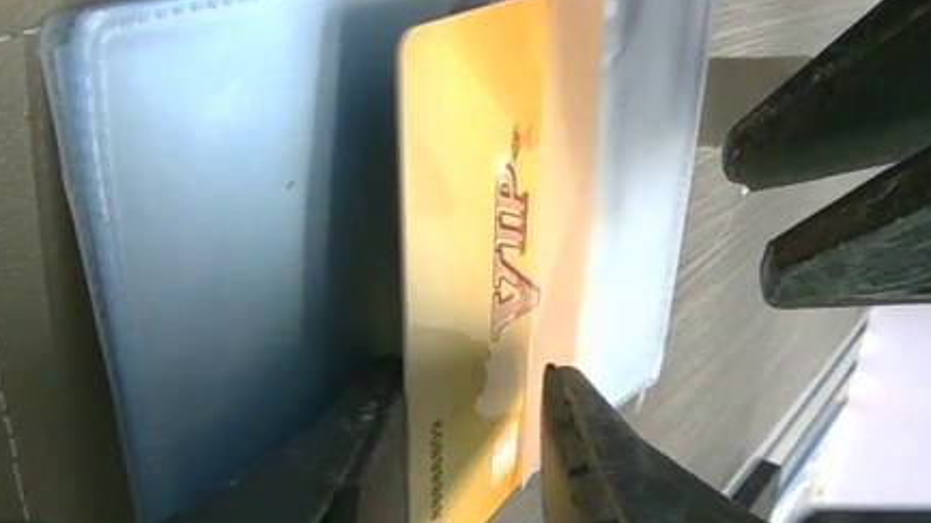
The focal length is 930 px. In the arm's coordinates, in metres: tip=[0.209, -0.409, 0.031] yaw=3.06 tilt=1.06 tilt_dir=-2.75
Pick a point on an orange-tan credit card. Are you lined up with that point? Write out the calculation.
Orange-tan credit card: pixel (497, 63)
Going straight down, the gripper lands at: (472, 384)
Offset right in the image: about 0.001 m
Offset up in the image: about 0.052 m
Image right, in the arm's axes = (cos(yaw), sin(yaw)) = (cos(3.06), sin(3.06)) = (-0.997, 0.082)
Image up, in the arm's axes = (-sin(yaw), cos(yaw)) = (-0.082, -0.997)
Move = offset right * image right + offset up * image up = 0.001 * (-0.997, 0.082) + 0.052 * (-0.082, -0.997) = (-0.005, -0.052) m
New position = tip + move = (0.209, -0.409) + (-0.005, -0.052) = (0.204, -0.461) m
Length of the move = sqrt((-0.005)^2 + (-0.052)^2) = 0.052 m
Lined up (within 0.02 m)? 0.052 >= 0.02, so no
